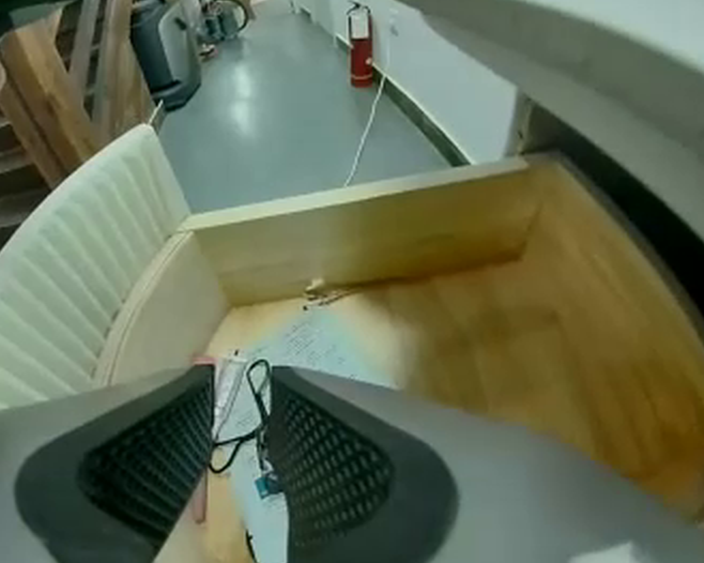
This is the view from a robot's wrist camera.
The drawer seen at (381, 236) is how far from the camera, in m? The drawer seen at (381, 236) sits about 0.238 meters away.
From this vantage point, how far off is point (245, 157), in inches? 51.4 inches, roughly.
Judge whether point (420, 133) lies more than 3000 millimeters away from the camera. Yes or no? no
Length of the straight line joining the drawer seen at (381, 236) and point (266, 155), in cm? Somewhere around 125.0 centimeters.
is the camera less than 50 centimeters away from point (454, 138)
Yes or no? no
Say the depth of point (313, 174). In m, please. It's 1.215 meters away.
